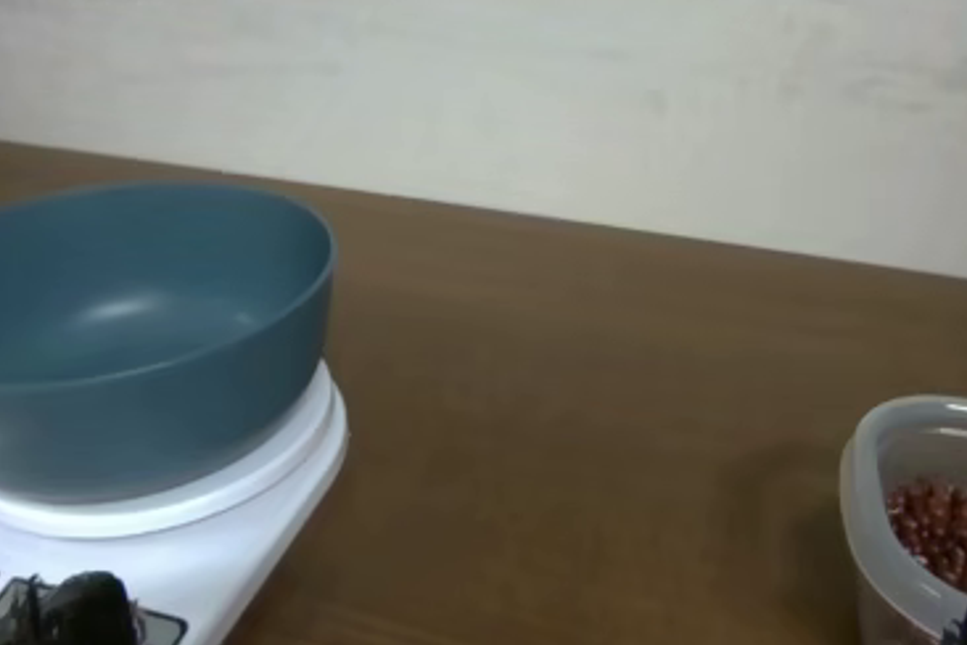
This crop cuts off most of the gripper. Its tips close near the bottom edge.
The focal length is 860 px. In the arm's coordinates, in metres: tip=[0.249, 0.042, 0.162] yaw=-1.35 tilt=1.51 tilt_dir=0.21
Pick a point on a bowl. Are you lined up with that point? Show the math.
Bowl: pixel (80, 337)
Going straight down, the gripper lands: below the picture
Error right in the picture ≈ -0.208 m
Error up in the picture ≈ 0.264 m
Picture right, in the arm's axes = (cos(yaw), sin(yaw)) = (cos(-1.35), sin(-1.35)) = (0.219, -0.976)
Picture up, in the arm's axes = (-sin(yaw), cos(yaw)) = (0.976, 0.219)
Move = error right * picture right + error up * picture up = -0.208 * (0.219, -0.976) + 0.264 * (0.976, 0.219) = (0.212, 0.261) m
Target = tip + move = (0.249, 0.042) + (0.212, 0.261) = (0.461, 0.303) m
Distance to move = sqrt(0.212^2 + 0.261^2) = 0.336 m
Lined up (within 0.02 m)? 0.336 >= 0.02, so no
